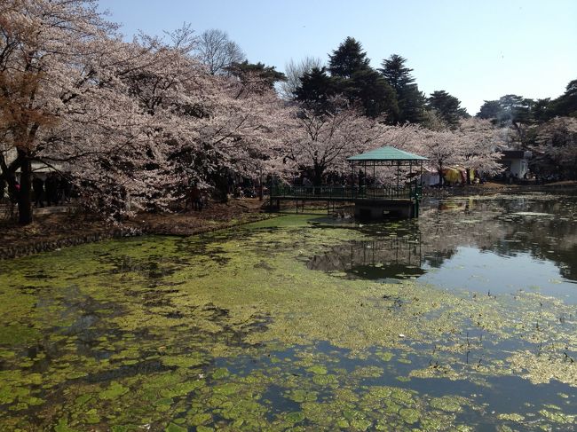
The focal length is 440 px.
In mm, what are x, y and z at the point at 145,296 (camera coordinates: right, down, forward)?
(-2800, 1578, 8570)

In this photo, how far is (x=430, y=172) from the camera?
142 ft

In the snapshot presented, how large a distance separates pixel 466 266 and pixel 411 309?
4.47m

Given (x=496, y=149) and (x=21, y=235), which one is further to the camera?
(x=496, y=149)

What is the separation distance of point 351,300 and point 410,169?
81.7 feet

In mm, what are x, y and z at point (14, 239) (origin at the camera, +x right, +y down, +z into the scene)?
(-8098, 709, 12977)

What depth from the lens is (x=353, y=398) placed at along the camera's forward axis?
4.77 metres

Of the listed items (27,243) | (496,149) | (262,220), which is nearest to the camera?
(27,243)

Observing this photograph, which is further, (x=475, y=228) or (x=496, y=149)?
(x=496, y=149)

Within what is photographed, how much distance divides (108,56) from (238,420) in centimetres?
1329

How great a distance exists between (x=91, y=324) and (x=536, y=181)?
186ft

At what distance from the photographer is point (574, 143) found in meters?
48.5

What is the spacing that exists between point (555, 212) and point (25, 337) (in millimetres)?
26083

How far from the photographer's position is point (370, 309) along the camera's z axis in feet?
25.4

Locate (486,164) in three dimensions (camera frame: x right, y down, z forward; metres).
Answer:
(22.30, -5.79, 49.31)

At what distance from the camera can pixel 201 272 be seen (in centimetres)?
1043

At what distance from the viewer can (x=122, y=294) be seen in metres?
8.71

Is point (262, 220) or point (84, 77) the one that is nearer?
point (84, 77)

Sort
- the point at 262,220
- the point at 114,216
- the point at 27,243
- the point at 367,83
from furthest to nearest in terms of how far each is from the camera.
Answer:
1. the point at 367,83
2. the point at 262,220
3. the point at 114,216
4. the point at 27,243

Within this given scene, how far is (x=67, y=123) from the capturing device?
42.5ft

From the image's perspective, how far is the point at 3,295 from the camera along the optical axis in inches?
336

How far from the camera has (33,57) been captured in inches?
489

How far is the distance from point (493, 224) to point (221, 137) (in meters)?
12.8
